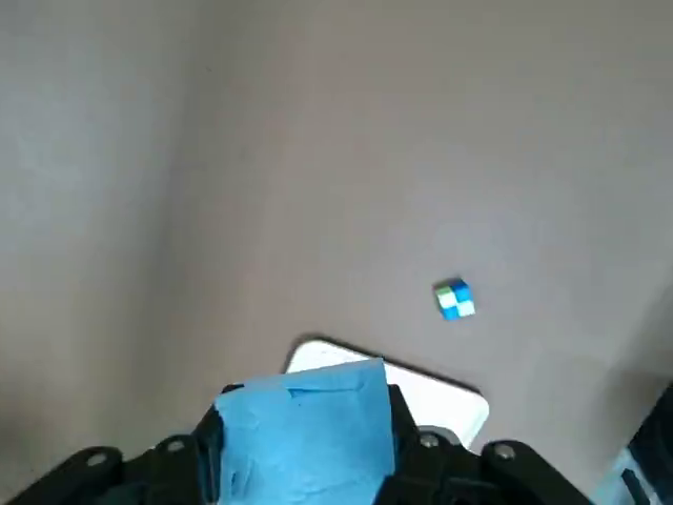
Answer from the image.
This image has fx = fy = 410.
As the crow flies, the tiny multicoloured cube at (454, 299) to the spot at (66, 124) is 529 mm.
Seen from the camera, the tiny multicoloured cube at (454, 299) lies at a depth of 539 mm.
The picture puts the spot at (299, 345) at a depth of 581 mm.
The z-distance from the camera to the spot at (118, 187) is 509 mm.
The scene depth at the spot at (584, 273) is 546 mm.
From the lens, the spot at (66, 124) is about 485 mm away.
Measured from the camera, the spot at (417, 384) is 598 mm away.
Measured point to point, the spot at (283, 73) and the spot at (299, 345) are 358 mm apart.
